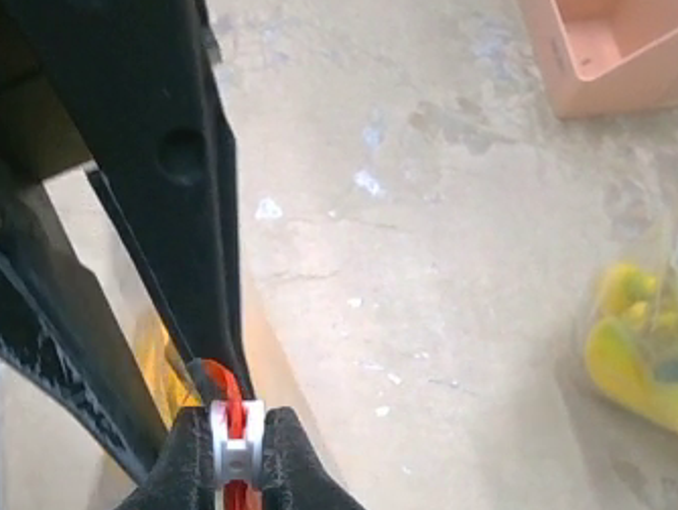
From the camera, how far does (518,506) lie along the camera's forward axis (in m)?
0.465

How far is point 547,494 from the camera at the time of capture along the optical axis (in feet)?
1.543

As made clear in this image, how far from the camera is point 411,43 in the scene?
0.607 m

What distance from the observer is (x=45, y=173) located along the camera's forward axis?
16.9 centimetres

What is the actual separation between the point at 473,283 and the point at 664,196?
153mm

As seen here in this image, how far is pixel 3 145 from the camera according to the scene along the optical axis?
0.148 meters

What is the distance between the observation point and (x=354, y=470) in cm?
46.3

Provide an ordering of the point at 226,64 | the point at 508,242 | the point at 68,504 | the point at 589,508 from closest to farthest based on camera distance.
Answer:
the point at 68,504
the point at 589,508
the point at 508,242
the point at 226,64

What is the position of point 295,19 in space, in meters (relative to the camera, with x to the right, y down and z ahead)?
(-0.034, -0.172, 0.606)

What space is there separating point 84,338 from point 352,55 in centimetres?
48.7

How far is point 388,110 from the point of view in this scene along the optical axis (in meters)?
0.578

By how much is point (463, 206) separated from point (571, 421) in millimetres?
156

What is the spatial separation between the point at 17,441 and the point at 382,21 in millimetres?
394

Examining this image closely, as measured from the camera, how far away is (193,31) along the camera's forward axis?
0.105 meters

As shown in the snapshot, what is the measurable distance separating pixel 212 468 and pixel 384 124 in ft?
1.582

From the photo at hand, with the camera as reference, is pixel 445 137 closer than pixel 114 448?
No

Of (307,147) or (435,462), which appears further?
(307,147)

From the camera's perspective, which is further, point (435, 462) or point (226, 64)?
point (226, 64)

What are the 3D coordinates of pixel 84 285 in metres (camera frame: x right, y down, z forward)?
(-0.052, 0.006, 0.159)

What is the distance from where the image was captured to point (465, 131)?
57.8 centimetres

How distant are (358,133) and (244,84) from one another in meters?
0.088

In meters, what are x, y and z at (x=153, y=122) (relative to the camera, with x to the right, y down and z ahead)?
(-0.026, -0.019, 0.113)

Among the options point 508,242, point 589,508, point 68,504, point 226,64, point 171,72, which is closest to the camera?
point 171,72
